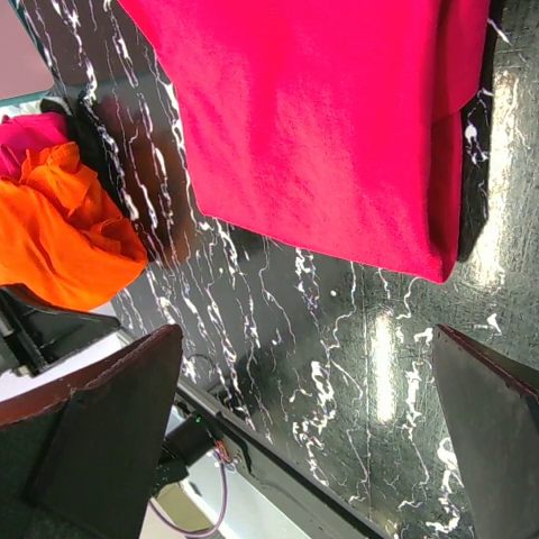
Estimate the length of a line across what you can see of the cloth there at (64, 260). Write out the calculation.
Physical size ≈ 18.5 cm
Edge pixels: (7, 178), (96, 306)
Size in the image = √((96 - 7)² + (306 - 178)²) = 156 px
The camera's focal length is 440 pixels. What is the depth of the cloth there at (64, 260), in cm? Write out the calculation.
Distance from the camera = focal length × physical size / size in the image = 440 × 18.5 / 156 = 52.2 cm
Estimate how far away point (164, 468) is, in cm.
62.5
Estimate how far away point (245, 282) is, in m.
0.425
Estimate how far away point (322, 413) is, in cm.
43.7
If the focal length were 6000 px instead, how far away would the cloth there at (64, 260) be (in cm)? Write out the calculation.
Distance from the camera = focal length × physical size / size in the image = 6000 × 18.5 / 156 = 711.5 cm
